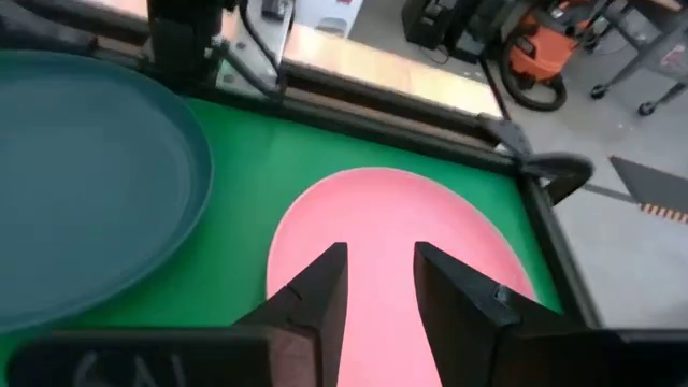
Q: What's the along-axis gap between the gripper tips and the pink plate at pixel 398,227?
A: Approx. 16.6 cm
